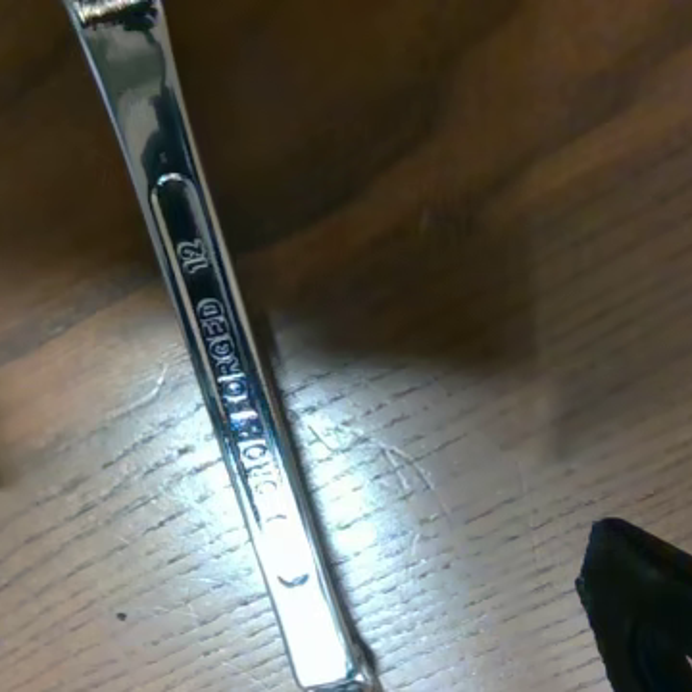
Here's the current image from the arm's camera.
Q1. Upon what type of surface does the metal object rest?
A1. It rests on a brown wood-grain surface.

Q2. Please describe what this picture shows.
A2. The picture shows a close-up of a shiny metal wrench with raised lettering on its shaft, lying on a brown wood-grain surface under a bright light, with a dark object at the lower right edge.

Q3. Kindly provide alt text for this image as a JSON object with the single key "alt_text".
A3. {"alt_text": "A polished metal wrench with raised lettering lying on a brown wood-grain surface beneath a bright light"}

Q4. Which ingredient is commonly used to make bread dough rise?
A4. Yeast.

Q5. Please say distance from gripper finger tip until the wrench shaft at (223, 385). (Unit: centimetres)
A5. 3.0

